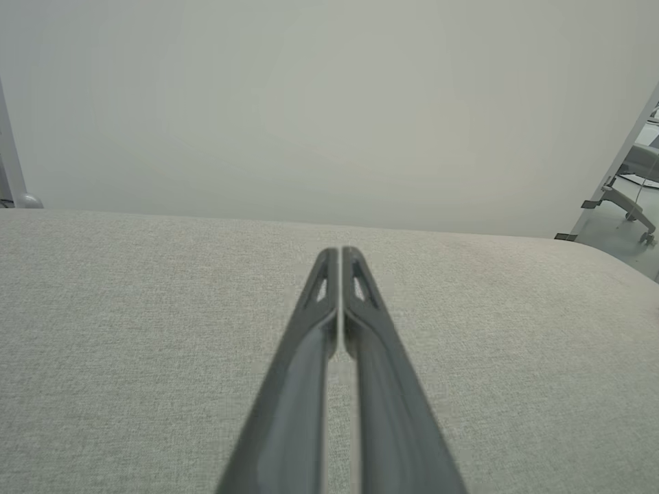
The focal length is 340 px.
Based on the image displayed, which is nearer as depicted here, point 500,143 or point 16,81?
point 16,81

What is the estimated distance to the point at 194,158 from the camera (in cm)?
60.7

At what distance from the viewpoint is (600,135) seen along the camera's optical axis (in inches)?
26.72

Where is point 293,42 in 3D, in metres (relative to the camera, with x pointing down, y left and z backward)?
(-0.329, 0.057, -0.523)

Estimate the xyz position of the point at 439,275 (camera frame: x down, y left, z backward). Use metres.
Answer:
(0.033, -0.128, -0.392)

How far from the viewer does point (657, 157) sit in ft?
5.179

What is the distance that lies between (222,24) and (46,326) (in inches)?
18.91

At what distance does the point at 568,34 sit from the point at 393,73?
12.56 inches

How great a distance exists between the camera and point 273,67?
54.0 centimetres

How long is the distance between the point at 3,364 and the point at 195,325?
0.121m

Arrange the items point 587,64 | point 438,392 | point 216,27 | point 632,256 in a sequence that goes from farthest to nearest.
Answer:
point 632,256
point 587,64
point 216,27
point 438,392

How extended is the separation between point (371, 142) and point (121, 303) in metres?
0.502

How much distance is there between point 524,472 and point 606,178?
0.790 m

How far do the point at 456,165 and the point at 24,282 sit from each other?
685 millimetres

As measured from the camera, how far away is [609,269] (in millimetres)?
532

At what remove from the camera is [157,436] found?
194 millimetres

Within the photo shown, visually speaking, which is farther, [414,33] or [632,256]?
[632,256]

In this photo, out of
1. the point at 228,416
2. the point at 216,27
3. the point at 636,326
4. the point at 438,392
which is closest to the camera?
the point at 228,416

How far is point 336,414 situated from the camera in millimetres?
225

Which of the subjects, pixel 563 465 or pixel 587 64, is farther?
pixel 587 64

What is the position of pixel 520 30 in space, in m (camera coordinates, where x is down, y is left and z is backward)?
(-0.370, -0.327, -0.549)

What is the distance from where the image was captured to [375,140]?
0.629 m

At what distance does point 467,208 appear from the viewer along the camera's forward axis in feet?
2.423
